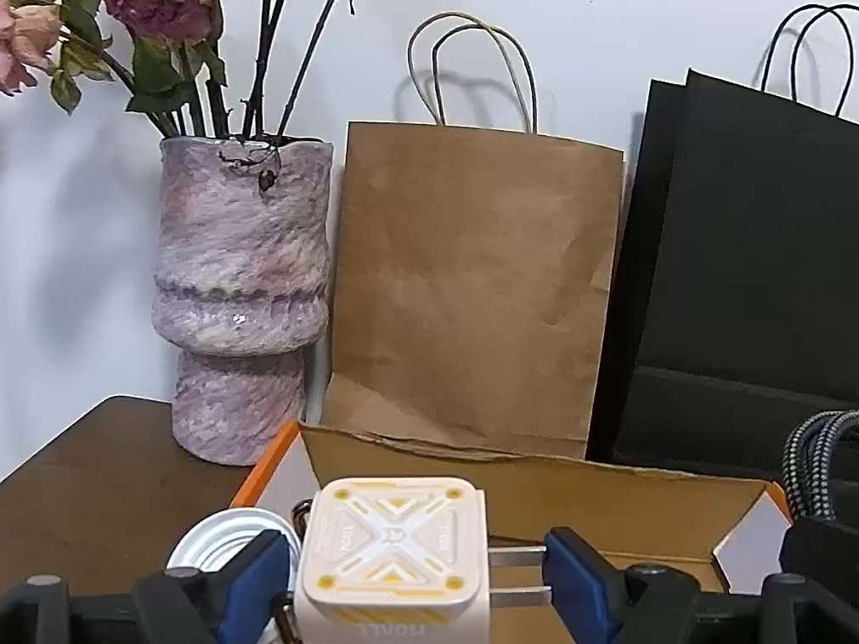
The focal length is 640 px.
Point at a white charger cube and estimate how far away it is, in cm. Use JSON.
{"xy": [390, 590], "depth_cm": 12.4}
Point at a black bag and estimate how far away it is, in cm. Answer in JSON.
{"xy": [792, 240], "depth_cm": 36.4}
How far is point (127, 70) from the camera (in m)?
0.366
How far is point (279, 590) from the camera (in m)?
0.129
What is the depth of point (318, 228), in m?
0.429
